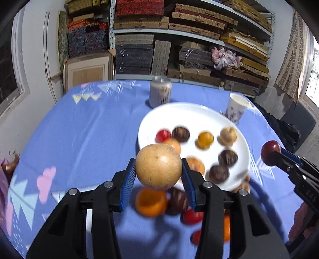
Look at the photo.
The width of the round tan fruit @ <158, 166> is 4.1 cm.
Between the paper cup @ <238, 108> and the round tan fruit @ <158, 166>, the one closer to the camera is the round tan fruit.
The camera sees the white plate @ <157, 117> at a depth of 29.5 cm.
